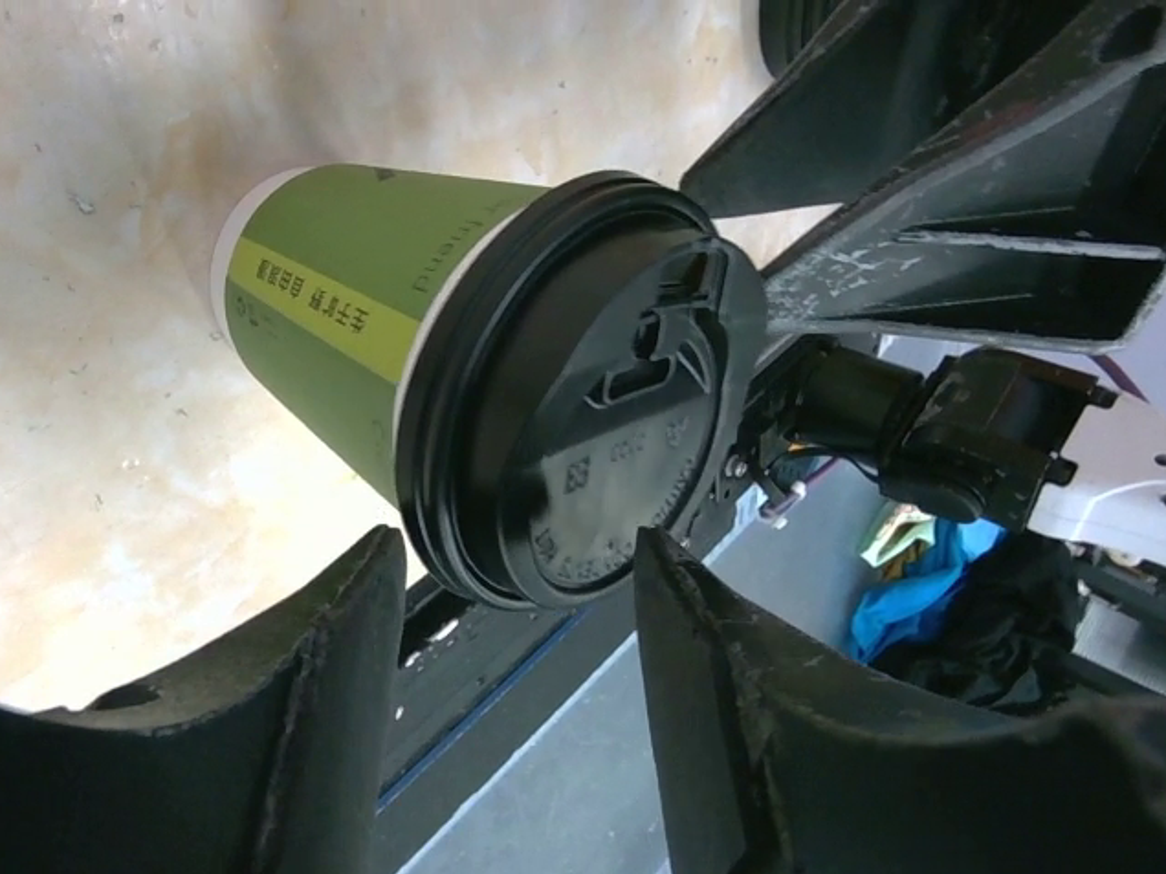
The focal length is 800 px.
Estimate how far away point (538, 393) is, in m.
0.129
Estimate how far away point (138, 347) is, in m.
0.199
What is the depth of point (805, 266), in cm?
16.0
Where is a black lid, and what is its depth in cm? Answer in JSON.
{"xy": [582, 371], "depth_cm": 13.0}
